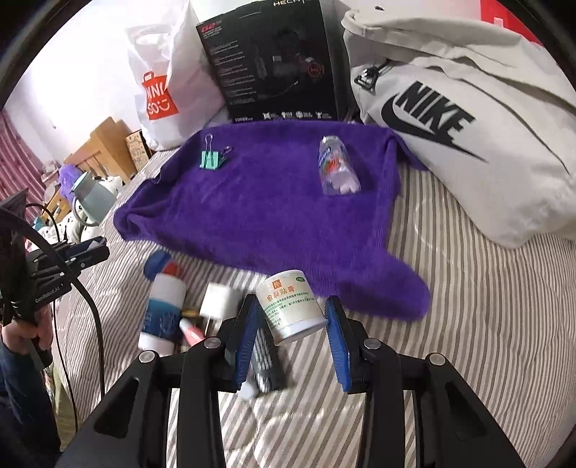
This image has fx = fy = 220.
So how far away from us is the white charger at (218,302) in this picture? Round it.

17 cm.

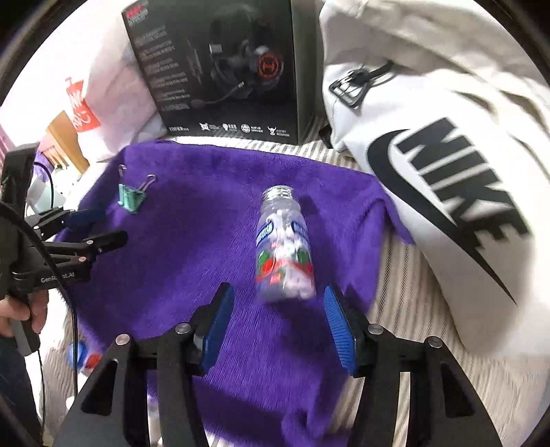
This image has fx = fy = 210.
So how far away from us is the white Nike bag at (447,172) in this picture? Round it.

9 cm.

